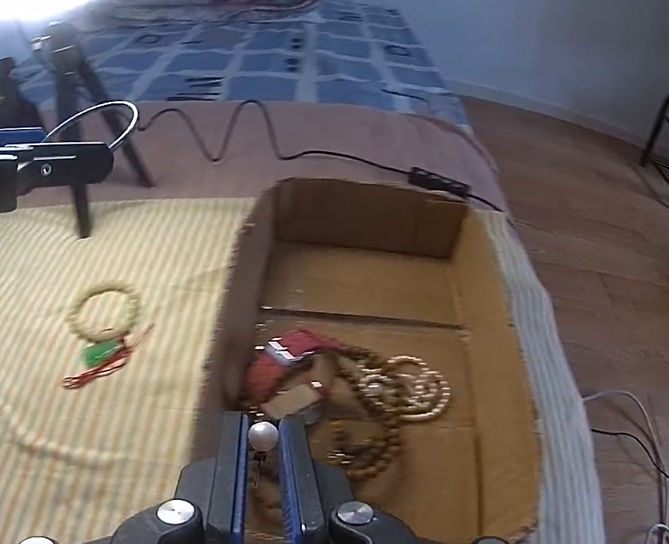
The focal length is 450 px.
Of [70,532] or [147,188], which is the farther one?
[147,188]

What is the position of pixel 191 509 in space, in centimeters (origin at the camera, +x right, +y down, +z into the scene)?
(-2.4, 4.2, 7.0)

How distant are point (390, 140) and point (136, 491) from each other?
478 mm

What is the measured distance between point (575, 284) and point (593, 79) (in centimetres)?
115.9

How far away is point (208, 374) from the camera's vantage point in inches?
8.47

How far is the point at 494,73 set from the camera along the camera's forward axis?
1.578 m

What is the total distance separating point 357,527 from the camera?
0.227ft

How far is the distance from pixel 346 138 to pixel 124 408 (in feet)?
1.335

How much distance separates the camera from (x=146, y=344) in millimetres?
292

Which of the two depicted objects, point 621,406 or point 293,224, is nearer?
point 293,224

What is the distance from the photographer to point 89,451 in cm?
23.0

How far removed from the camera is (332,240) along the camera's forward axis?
14.78 inches

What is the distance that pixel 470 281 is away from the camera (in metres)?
0.335

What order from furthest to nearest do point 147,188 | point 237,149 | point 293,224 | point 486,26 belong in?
1. point 486,26
2. point 237,149
3. point 147,188
4. point 293,224

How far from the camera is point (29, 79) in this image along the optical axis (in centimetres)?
73.2

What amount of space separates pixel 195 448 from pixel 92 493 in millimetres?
94

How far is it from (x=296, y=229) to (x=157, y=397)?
17.5 centimetres

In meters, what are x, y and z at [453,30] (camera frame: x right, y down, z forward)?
(0.477, -0.894, 1.475)

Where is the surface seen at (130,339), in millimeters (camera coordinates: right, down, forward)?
(-143, 47, 294)

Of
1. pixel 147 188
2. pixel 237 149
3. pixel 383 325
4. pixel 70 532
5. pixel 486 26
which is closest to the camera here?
pixel 70 532

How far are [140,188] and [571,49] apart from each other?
5.723ft

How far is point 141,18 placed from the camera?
3.237 feet
